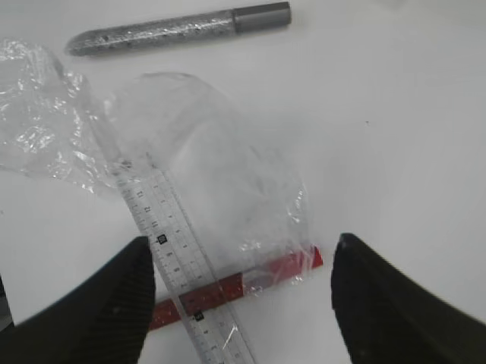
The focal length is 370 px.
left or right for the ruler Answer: Left.
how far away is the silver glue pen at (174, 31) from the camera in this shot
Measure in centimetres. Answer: About 21.4 cm.
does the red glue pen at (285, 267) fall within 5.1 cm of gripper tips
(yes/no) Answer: No.
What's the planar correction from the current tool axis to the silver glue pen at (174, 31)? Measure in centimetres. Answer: Left by 3.5 cm and up by 5.6 cm.
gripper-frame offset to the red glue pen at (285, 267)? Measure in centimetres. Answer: Right by 3.0 cm, down by 8.1 cm and forward by 8.7 cm.
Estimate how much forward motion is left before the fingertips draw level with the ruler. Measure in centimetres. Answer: About 9.5 cm.
